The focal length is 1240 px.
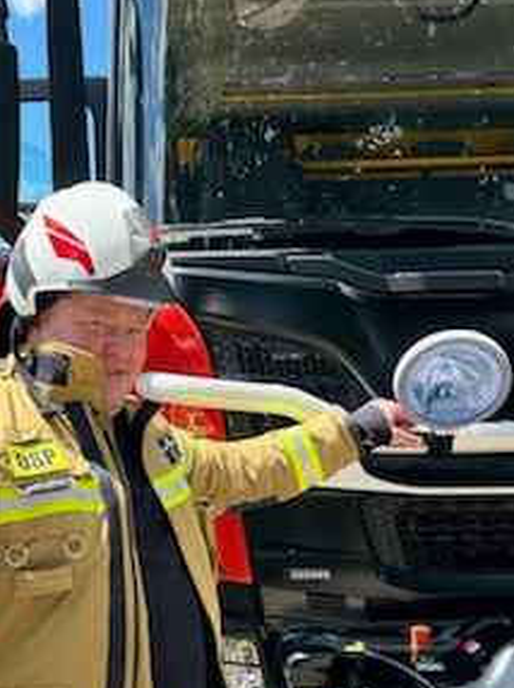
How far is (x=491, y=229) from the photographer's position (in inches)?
109

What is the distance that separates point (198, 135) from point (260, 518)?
97 cm

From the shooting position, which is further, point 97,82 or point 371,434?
point 97,82

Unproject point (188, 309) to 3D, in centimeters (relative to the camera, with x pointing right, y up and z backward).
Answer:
(-15, 7, -262)

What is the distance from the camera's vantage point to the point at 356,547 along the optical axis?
2.64 metres

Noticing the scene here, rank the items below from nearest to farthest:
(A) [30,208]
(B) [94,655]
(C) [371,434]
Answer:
(B) [94,655] < (C) [371,434] < (A) [30,208]

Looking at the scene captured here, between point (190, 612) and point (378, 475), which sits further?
point (378, 475)

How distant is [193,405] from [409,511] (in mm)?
525

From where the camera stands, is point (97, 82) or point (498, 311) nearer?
point (498, 311)

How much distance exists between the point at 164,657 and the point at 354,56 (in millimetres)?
1822

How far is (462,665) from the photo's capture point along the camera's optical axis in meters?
2.50

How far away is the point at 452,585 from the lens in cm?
265

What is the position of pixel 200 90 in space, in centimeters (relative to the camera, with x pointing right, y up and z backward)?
(-14, 62, -305)

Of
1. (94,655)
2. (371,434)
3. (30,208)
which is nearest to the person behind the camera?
(94,655)

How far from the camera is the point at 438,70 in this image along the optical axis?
3.20 meters

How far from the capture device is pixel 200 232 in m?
2.85

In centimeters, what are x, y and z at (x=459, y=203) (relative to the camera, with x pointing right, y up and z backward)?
(49, 34, -303)

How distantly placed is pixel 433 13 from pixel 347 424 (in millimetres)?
1294

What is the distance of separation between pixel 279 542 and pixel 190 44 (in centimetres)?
124

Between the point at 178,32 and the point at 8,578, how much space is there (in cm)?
170

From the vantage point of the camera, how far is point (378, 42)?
3195 mm

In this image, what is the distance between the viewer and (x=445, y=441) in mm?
2553

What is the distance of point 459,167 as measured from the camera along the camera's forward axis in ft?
10.1
